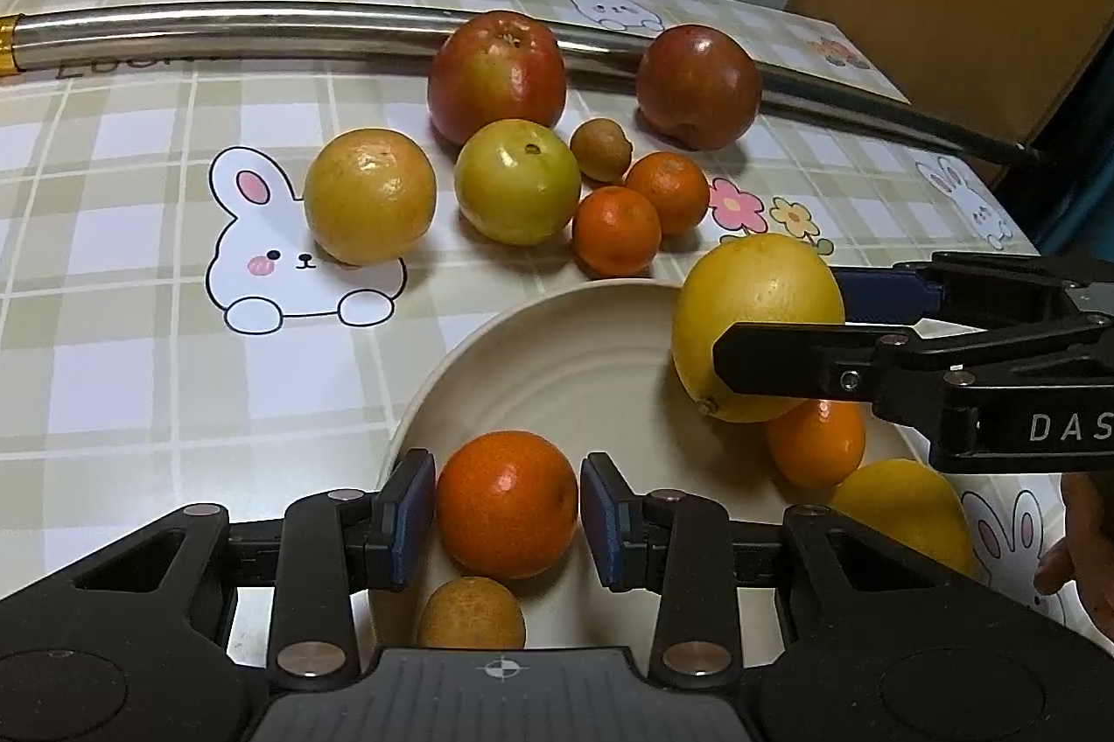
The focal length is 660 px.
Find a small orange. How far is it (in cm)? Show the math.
Position in the image: (615, 230)
Edges: (572, 231), (661, 231)
Size in pixels = 661 - 572 = 89 px
Actual size ≈ 3.4 cm
Distance = focal length · actual size / size in pixels = 660 · 3.4 / 89 = 25.2 cm
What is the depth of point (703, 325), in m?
0.169
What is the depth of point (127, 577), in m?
0.074
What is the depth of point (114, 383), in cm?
17.3
